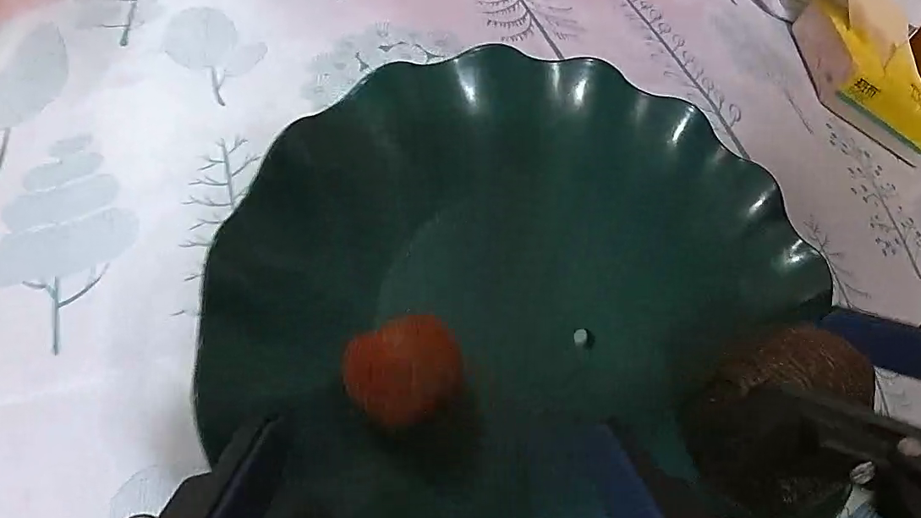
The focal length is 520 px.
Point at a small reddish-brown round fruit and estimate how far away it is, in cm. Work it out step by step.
Pixel: (399, 370)
Edges: (350, 397), (458, 345)
Span in pixels = √((458 − 350)² + (397 − 345)²) = 120 px
Real span ≈ 3.3 cm
Depth = focal length × real span ÷ span in pixels = 520 × 3.3 ÷ 120 = 14.3 cm
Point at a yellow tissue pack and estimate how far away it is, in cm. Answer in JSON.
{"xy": [850, 60], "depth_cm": 25.0}
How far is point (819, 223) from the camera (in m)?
0.23
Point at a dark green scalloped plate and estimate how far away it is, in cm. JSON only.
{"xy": [507, 194], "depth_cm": 19.0}
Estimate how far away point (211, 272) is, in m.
0.14
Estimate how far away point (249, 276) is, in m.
0.15
